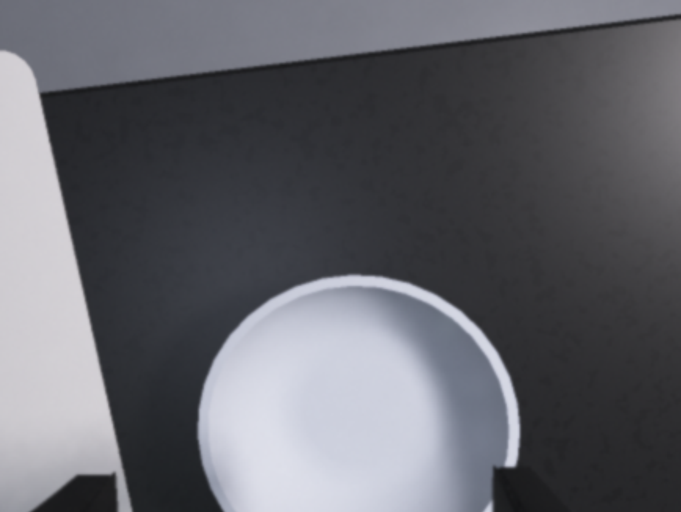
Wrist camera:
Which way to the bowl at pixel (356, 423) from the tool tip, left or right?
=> right
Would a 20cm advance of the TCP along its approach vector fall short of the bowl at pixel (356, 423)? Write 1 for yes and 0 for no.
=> 0
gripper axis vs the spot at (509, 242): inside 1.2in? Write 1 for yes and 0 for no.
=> 0
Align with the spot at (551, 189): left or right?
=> right
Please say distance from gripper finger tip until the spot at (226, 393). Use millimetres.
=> 87mm
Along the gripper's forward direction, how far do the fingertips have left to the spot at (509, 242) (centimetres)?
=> 9.6cm
